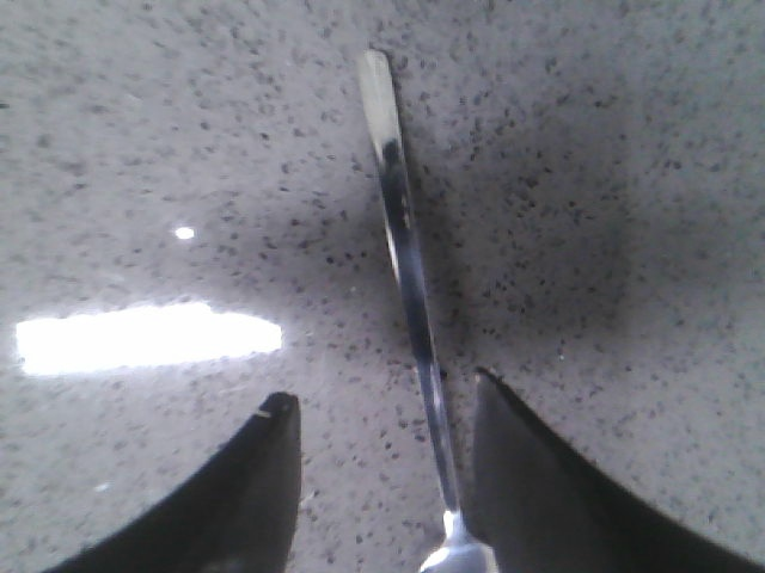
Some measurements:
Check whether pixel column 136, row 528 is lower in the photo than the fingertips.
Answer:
Yes.
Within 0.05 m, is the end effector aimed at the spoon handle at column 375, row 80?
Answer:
No
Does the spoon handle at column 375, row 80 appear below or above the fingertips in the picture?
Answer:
Above.
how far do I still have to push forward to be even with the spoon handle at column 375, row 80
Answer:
Roughly 2.7 in.
